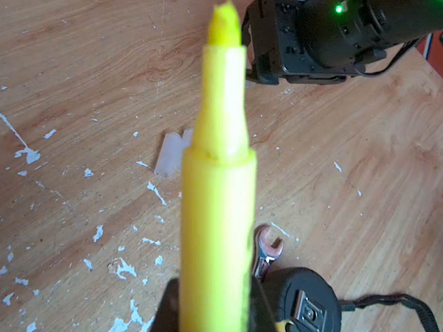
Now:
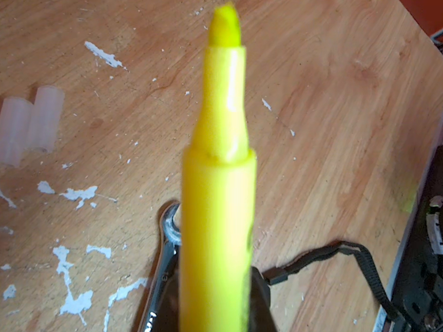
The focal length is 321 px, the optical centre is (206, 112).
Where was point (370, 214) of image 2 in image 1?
[432, 278]
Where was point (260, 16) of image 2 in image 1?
[333, 99]
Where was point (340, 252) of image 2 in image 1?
[402, 303]
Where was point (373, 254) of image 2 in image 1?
[435, 315]
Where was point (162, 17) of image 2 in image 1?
[262, 93]
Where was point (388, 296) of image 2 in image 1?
out of view
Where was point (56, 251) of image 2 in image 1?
hidden
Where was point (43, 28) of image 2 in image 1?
[187, 93]
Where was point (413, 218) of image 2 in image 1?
out of view
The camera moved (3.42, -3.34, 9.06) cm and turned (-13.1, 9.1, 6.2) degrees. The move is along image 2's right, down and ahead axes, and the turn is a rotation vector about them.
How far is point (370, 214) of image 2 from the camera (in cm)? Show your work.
Match in image 1: (432, 278)
Lens distortion: small, but non-square pixels can throw off triangulation
Estimated depth ≈ 29.7 cm
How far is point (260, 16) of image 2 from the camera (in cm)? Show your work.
Match in image 1: (333, 99)
Lens distortion: small, but non-square pixels can throw off triangulation
Estimated depth ≈ 31.0 cm
